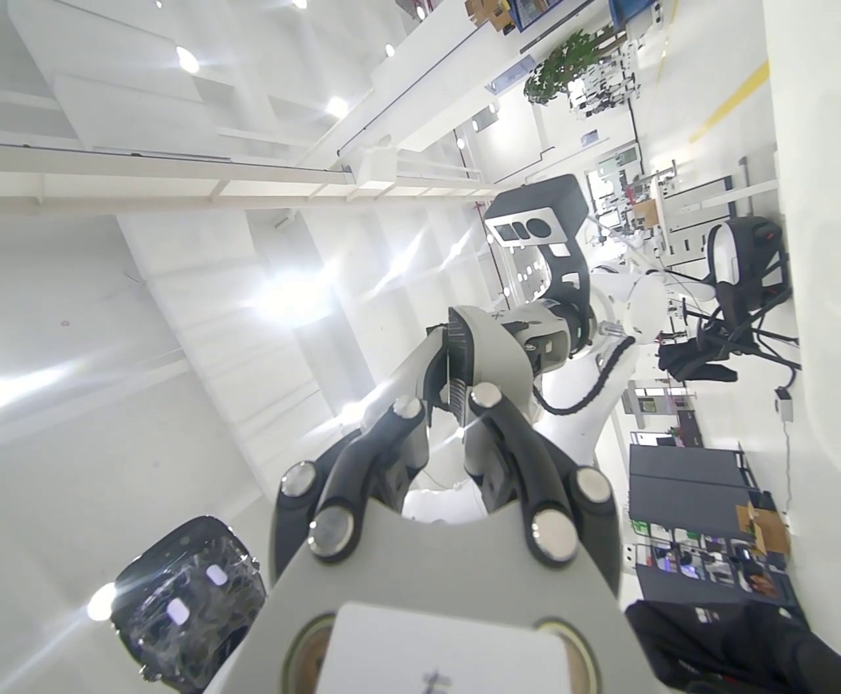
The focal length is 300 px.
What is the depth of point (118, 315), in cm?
325.9
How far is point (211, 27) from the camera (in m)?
3.139
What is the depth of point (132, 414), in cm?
325.3
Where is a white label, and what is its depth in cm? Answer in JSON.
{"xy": [381, 649], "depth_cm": 4.6}
